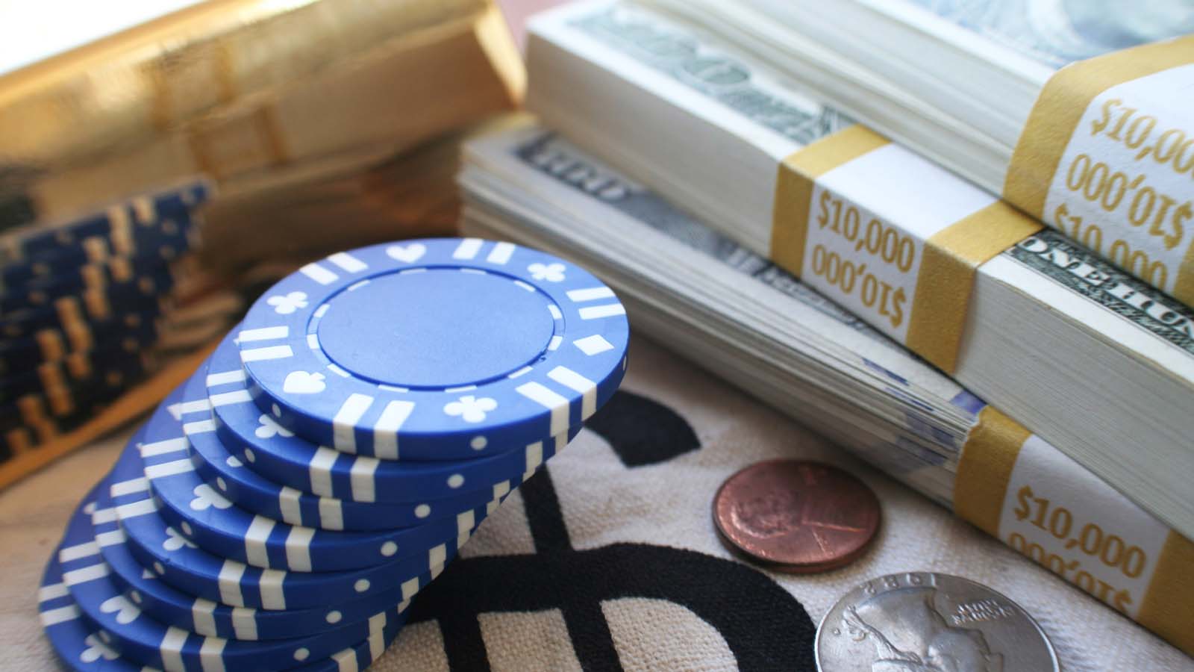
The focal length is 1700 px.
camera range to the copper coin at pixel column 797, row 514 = 7.9 inches
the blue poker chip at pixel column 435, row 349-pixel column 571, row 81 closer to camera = The blue poker chip at pixel column 435, row 349
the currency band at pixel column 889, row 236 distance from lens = 7.6 inches
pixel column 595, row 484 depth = 8.1 inches
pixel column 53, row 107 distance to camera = 8.1 inches
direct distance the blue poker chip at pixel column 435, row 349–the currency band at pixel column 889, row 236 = 2.1 inches
